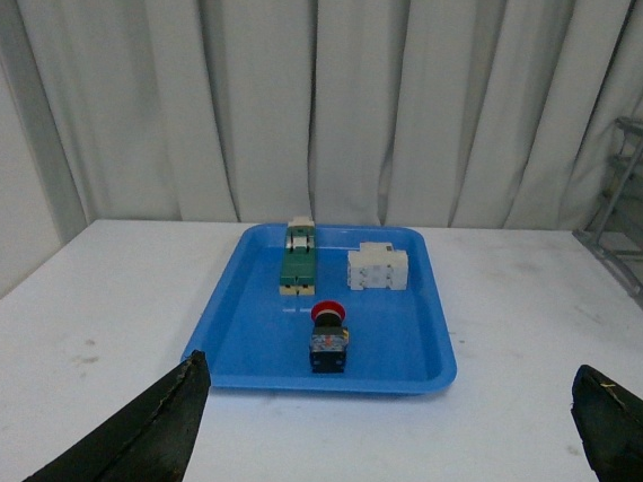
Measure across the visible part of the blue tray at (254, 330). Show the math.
Real size ≈ 26.4 cm
Edges: (207, 304), (442, 312)
Size in the image = √((442 - 207)² + (312 - 304)²) = 235 px
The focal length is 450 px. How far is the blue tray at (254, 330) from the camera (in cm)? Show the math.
Distance = focal length × real size / size in the image = 450 × 26.4 / 235 = 50.6 cm
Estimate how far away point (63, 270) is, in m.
0.621
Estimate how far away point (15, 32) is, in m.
0.577
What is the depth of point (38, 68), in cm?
60.6
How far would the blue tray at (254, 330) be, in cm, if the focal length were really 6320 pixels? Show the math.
Distance = focal length × real size / size in the image = 6320 × 26.4 / 235 = 710.0 cm
